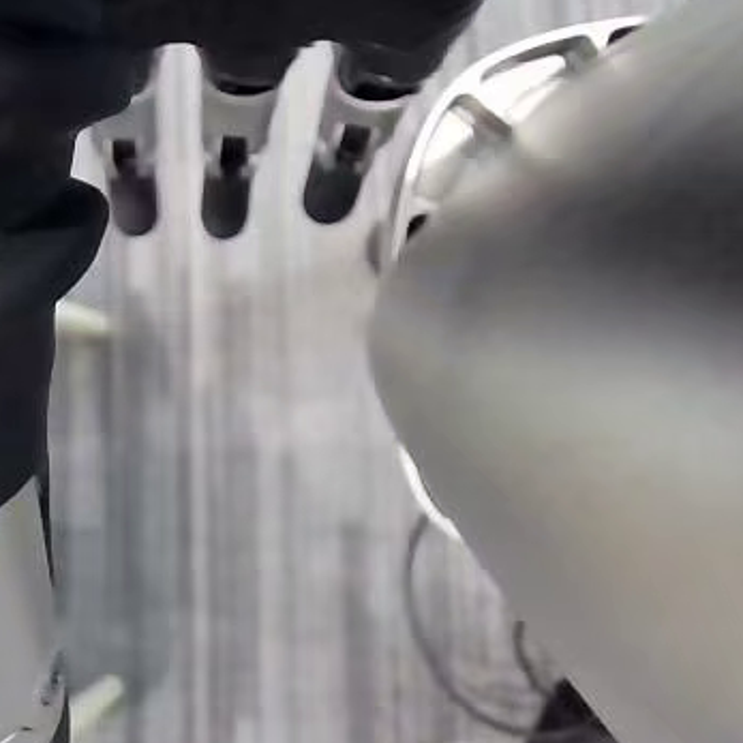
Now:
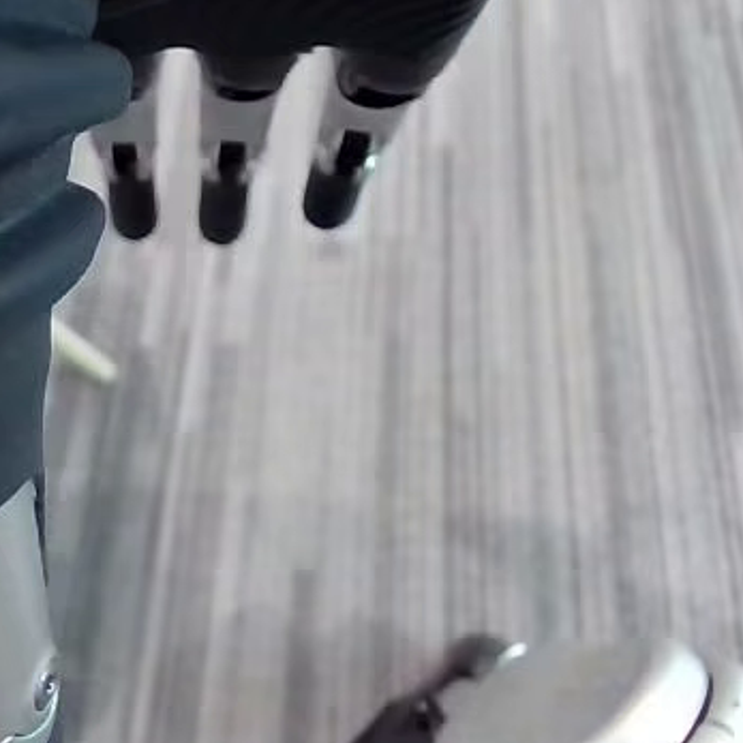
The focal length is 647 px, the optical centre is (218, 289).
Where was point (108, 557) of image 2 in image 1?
[138, 526]
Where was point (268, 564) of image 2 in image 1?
[313, 517]
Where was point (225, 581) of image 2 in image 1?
[270, 538]
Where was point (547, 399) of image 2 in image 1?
hidden
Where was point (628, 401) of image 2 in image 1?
hidden
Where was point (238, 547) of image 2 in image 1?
[278, 503]
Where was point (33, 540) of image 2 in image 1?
on the gripper
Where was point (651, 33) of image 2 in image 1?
out of view
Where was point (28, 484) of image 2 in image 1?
on the gripper
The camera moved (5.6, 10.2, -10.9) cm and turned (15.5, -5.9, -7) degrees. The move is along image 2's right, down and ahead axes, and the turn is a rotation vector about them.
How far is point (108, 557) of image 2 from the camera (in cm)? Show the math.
Same point in image 1: (138, 526)
Lens distortion: small
Corrected for the turn = (138, 526) rotated by (-15.5, 5.9, 7) degrees = (154, 738)
Disparity in y = 738 − 557 = 181 px
Pixels from centre = 738 − 289 = 449 px
Depth = (focal length × move down − pixels from centre × move ahead) / disparity = (647 × 10.2 − 449 × (-10.9)) / 181 = (6599.4 − (-4894.1)) / 181 = 11493.5 / 181 = 63.5 cm
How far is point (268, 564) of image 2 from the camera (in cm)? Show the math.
Same point in image 1: (313, 517)
Lens distortion: small
Corrected for the turn = (313, 517) rotated by (-15.5, 5.9, 7) degrees = (357, 765)
Disparity in y = 765 − 564 = 201 px
Pixels from centre = 765 − 289 = 476 px
Depth = (focal length × move down − pixels from centre × move ahead) / disparity = (647 × 10.2 − 476 × (-10.9)) / 201 = (6599.4 − (-5188.4)) / 201 = 11787.8 / 201 = 58.6 cm
